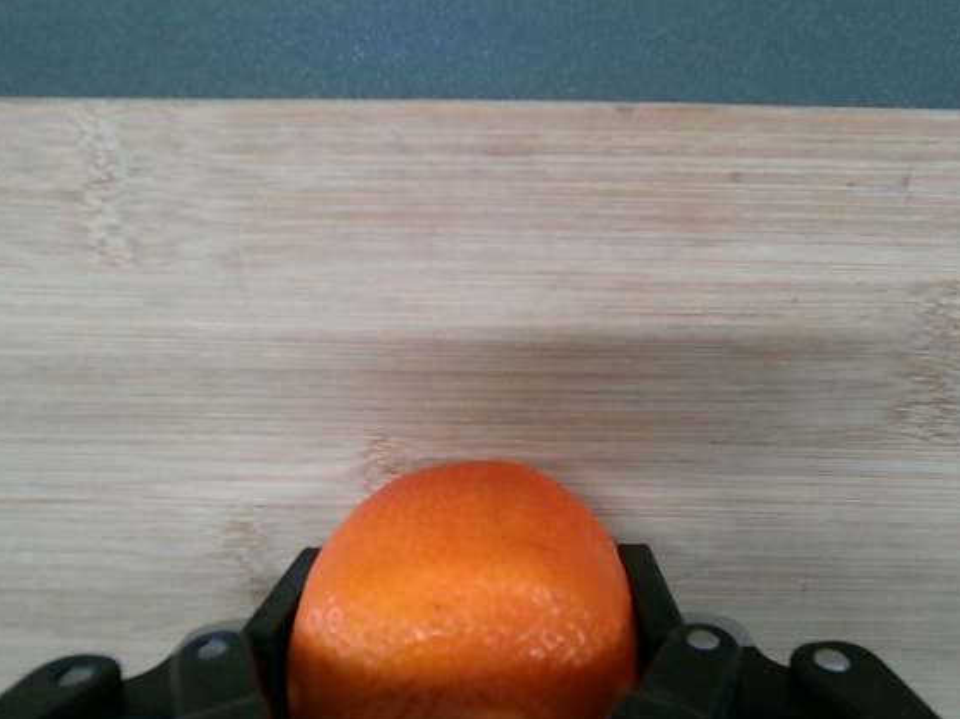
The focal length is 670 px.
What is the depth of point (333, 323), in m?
0.147
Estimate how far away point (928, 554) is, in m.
0.156
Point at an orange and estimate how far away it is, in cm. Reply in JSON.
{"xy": [464, 611], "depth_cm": 11.3}
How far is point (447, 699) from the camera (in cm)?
10.9
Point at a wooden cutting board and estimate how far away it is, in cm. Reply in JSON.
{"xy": [769, 330], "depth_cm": 14.5}
